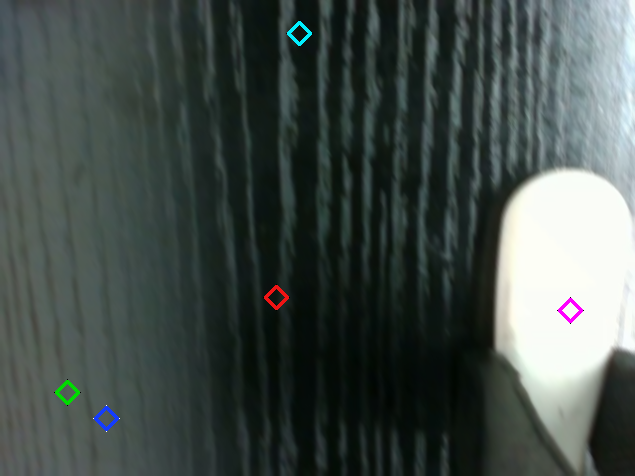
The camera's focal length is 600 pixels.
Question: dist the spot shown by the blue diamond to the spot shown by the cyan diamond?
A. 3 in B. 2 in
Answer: A

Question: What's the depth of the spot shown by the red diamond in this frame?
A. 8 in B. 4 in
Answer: B

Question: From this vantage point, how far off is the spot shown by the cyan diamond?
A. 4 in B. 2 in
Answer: A

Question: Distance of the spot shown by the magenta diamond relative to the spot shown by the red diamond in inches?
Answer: 2 in

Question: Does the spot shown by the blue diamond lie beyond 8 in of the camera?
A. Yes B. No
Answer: B

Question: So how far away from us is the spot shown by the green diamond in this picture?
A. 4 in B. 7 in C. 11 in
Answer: A

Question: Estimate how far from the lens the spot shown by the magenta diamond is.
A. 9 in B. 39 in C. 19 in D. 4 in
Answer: D

